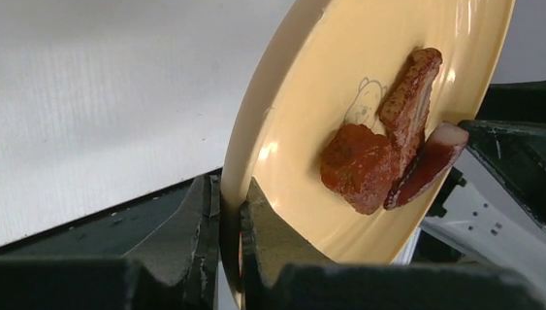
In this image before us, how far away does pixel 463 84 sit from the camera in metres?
0.241

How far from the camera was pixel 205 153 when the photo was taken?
43.9 centimetres

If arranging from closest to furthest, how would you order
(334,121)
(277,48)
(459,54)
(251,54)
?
1. (277,48)
2. (334,121)
3. (459,54)
4. (251,54)

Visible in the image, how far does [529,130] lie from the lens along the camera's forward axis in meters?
0.250

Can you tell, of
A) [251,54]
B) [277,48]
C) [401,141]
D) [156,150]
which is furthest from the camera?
[251,54]

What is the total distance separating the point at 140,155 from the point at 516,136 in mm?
293

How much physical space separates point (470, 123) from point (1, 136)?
314 mm

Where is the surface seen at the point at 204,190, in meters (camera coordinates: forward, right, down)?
(0.119, -0.020, 0.010)

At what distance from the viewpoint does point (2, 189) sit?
1.008ft

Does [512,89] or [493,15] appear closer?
[493,15]

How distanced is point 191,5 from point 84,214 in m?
0.208

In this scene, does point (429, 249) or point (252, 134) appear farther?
point (429, 249)

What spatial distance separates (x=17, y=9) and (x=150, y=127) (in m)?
0.149

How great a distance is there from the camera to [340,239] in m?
0.228

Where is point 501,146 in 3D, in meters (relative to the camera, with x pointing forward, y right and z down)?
(0.258, 0.134, -0.006)

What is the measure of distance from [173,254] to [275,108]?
0.046m

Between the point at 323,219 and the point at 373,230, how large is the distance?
0.053m

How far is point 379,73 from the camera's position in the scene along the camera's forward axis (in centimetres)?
18.6

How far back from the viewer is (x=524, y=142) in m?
0.257

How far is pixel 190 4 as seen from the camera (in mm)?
352

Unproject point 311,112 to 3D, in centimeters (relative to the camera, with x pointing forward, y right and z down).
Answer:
(16.2, 1.4, -1.6)

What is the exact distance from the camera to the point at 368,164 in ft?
0.593
